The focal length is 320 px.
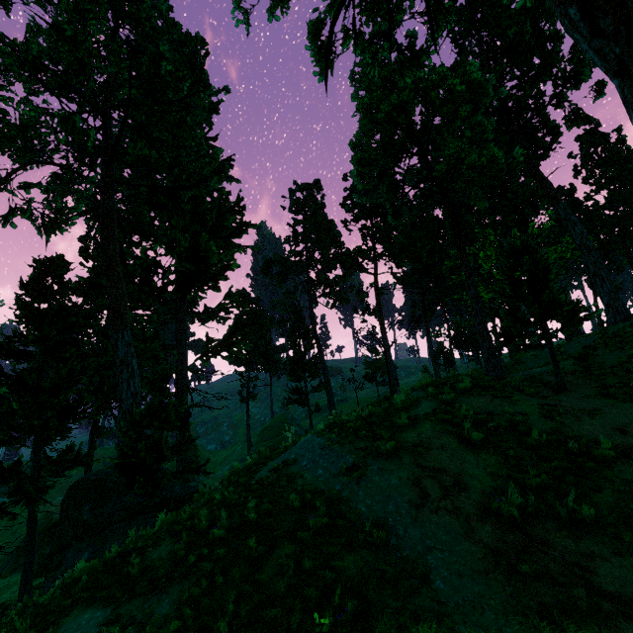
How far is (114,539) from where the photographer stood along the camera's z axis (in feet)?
48.6

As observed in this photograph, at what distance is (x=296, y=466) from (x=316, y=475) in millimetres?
1122

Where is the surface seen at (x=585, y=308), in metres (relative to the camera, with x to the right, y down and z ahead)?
(9.88, -0.31, 11.64)

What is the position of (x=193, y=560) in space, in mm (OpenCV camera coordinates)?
(-2404, 4760, 6180)

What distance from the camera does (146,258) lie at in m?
32.6

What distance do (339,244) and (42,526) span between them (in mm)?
47935

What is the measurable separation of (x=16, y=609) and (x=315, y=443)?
9.02m

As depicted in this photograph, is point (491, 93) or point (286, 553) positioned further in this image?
point (491, 93)

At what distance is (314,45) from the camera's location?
9.48m

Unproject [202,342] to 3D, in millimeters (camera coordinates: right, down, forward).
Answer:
(-28379, 6511, 78625)

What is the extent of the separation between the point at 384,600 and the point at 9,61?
35091mm

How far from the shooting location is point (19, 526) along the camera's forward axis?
142 ft

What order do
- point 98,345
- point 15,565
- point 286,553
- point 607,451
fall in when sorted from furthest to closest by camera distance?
1. point 15,565
2. point 98,345
3. point 607,451
4. point 286,553

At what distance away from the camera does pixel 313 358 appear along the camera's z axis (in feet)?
121

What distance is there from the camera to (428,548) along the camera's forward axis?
507 cm

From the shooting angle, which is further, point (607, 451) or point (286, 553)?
point (607, 451)

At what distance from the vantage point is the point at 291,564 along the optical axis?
525 centimetres

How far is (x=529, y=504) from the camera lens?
5418 millimetres

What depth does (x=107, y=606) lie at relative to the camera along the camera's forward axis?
6035 millimetres

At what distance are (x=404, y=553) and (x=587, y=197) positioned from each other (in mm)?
52703

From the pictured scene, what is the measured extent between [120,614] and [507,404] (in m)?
10.4

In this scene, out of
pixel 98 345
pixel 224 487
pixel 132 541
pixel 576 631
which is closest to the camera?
pixel 576 631

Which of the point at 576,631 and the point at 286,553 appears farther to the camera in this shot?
the point at 286,553
